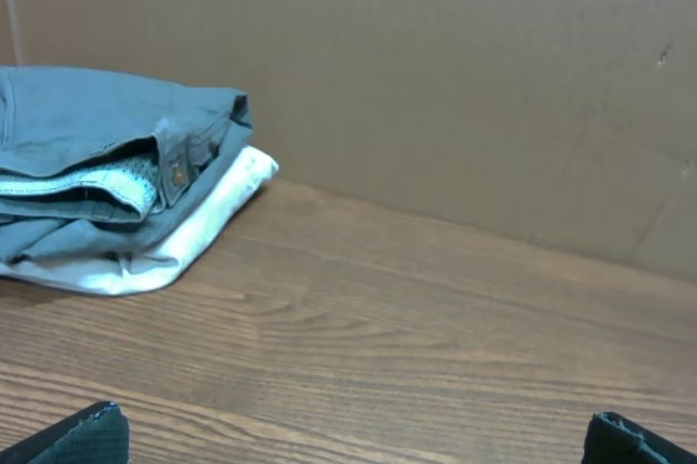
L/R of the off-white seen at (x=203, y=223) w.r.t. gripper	left
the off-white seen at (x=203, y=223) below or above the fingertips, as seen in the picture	above
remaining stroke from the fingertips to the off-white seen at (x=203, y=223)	313 mm
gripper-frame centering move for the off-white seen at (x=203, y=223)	left 133 mm / down 80 mm
